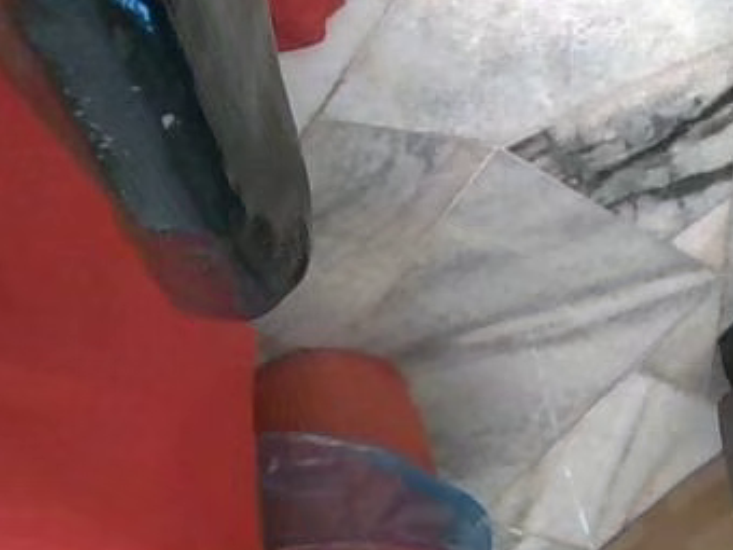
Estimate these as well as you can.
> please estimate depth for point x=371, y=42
0.664 m
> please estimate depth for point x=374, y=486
0.668 m
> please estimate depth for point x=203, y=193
0.070 m
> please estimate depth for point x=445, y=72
0.681 m
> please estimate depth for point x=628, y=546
1.054 m
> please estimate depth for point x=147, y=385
0.298 m
